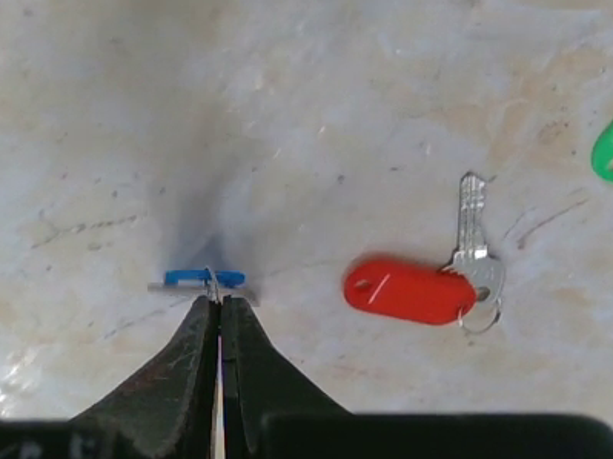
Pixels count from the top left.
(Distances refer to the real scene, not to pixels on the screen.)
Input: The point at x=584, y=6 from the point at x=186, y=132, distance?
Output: Approx. 0.118 m.
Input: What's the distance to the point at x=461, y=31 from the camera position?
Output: Approx. 0.173 m.
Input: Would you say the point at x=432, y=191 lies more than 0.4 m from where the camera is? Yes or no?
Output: No.
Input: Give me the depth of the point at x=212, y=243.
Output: Approx. 0.187 m.
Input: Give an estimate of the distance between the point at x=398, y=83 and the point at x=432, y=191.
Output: Approx. 0.039 m.
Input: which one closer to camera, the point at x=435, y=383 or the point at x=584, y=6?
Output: The point at x=584, y=6.
